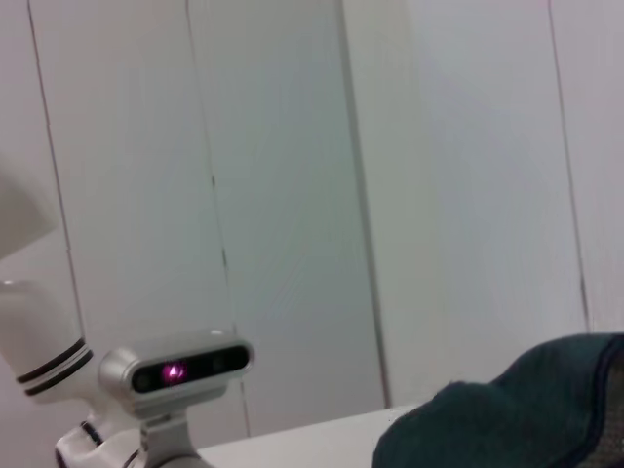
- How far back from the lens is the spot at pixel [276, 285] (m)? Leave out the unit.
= 1.318
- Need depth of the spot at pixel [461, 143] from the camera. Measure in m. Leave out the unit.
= 0.878
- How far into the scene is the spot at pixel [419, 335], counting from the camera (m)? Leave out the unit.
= 1.132
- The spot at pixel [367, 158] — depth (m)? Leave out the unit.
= 1.253
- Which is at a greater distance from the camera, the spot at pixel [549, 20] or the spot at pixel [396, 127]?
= spot at pixel [396, 127]
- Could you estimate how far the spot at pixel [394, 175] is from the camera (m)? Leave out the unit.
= 1.132
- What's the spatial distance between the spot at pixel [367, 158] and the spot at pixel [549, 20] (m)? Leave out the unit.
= 0.621
